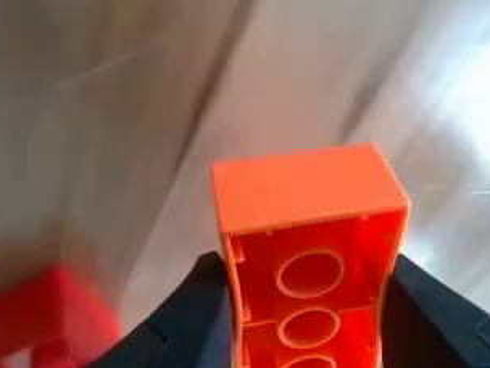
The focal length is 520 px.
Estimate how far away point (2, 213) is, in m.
0.111
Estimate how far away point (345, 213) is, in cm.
7.9
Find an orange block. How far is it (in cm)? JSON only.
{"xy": [307, 284], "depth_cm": 9.0}
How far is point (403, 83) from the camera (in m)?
0.124
